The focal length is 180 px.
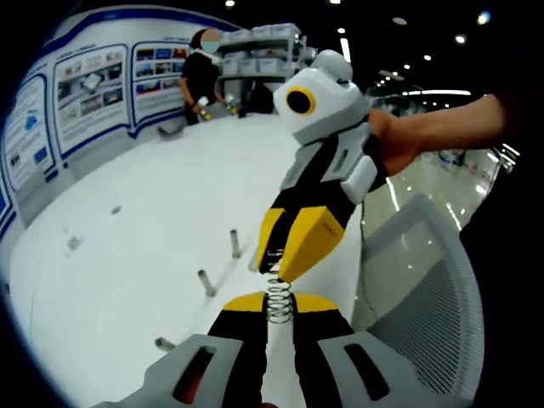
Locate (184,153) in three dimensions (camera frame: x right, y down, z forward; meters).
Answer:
(-0.393, -0.238, 0.688)

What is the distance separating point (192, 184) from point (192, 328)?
0.392 m

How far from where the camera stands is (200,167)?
579mm

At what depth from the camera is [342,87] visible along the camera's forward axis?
11.7 cm

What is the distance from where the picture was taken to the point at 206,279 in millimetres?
209

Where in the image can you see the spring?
(280, 297)

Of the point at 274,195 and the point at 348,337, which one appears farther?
the point at 274,195

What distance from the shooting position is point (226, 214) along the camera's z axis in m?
0.389

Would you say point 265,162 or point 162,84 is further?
point 162,84

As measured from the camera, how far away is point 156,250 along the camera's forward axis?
0.287 m

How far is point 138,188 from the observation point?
45.2 centimetres

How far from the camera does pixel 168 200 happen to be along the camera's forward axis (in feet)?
1.358

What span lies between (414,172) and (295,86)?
4032mm

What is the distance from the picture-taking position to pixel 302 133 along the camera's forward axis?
0.528 feet

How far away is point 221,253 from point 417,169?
4.375 meters

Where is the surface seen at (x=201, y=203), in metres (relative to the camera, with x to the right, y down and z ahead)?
(-0.179, -0.011, 0.414)

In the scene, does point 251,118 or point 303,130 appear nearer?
point 303,130
